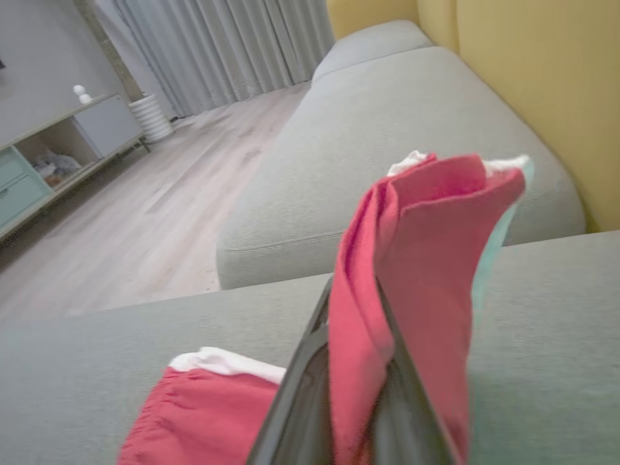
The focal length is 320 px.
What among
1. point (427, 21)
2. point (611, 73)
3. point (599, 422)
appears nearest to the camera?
point (599, 422)

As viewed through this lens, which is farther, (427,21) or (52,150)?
(52,150)

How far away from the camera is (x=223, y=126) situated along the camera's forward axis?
2741mm

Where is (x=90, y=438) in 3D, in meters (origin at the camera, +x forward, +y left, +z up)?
(0.248, 0.169, -0.159)

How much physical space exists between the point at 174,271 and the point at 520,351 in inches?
46.25

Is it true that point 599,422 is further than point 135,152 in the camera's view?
No

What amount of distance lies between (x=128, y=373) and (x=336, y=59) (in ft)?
5.325

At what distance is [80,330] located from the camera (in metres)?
0.395

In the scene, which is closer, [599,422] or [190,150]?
[599,422]

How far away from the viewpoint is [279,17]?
3016 millimetres

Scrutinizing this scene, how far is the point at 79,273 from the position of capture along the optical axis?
1.440 metres

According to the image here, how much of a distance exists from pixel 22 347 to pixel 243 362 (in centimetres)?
38.9

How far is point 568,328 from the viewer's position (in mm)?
189

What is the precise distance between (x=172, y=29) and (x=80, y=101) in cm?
119.6

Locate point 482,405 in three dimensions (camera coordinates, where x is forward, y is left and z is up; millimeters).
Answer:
(168, -101, -102)

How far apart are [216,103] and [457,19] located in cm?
291.3

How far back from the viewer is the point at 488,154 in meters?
0.441

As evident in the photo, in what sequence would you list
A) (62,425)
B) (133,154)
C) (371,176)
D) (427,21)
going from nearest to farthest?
(62,425), (371,176), (427,21), (133,154)

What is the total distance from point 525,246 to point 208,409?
0.288 metres

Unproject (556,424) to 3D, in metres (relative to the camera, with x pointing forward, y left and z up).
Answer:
(0.147, -0.132, -0.104)

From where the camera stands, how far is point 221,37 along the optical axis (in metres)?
3.198

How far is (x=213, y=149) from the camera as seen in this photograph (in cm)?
229.5

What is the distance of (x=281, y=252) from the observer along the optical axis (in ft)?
1.576
